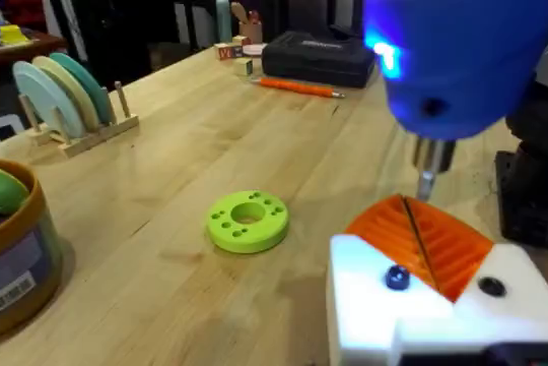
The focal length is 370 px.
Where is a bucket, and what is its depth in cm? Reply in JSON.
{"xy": [18, 255], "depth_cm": 27.8}
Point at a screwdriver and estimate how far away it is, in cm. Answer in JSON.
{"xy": [450, 61], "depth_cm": 8.1}
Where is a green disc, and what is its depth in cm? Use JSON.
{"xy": [248, 221], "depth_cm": 41.6}
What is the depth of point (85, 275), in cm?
35.1
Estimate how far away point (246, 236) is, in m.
0.375
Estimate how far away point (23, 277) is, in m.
0.287
